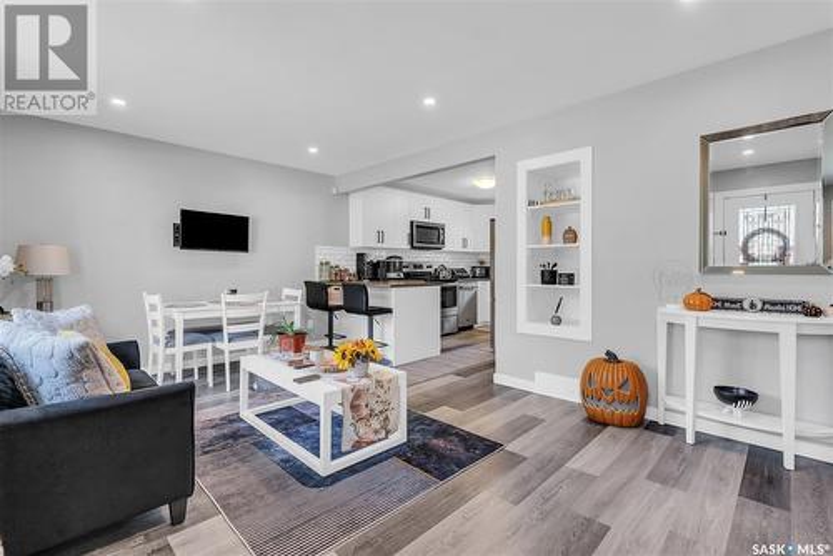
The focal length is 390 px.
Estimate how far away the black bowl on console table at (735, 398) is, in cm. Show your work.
Edges: (713, 391), (758, 398)
True span ≈ 29.8 cm
Span in pixels = √((758 − 713)² + (398 − 391)²) = 46 px
Depth = focal length × true span / span in pixels = 390 × 29.8 / 46 = 252.7 cm
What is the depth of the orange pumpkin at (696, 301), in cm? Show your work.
Edges: (681, 300), (714, 300)
True span ≈ 21.9 cm
Span in pixels = 714 − 681 = 33 px
Depth = focal length × true span / span in pixels = 390 × 21.9 / 33 = 258.8 cm
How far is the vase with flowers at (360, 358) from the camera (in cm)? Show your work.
Edges: (332, 357), (382, 357)
True span ≈ 31.4 cm
Span in pixels = 382 − 332 = 50 px
Depth = focal length × true span / span in pixels = 390 × 31.4 / 50 = 244.9 cm
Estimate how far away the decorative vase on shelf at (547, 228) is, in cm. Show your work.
Edges: (546, 215), (546, 244)
True span ≈ 27.0 cm
Span in pixels = 244 − 215 = 29 px
Depth = focal length × true span / span in pixels = 390 × 27.0 / 29 = 363.1 cm
